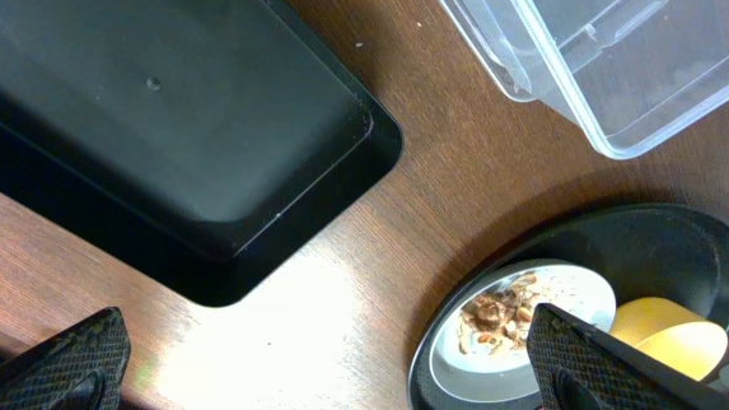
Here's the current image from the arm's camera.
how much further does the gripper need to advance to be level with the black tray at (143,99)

About 0.188 m, forward only.

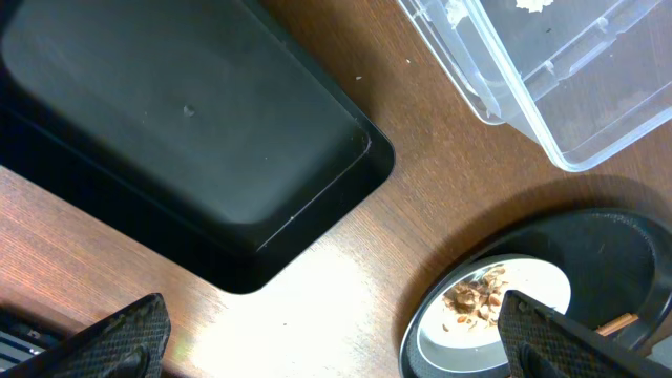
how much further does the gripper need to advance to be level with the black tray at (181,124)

About 0.180 m, forward only.

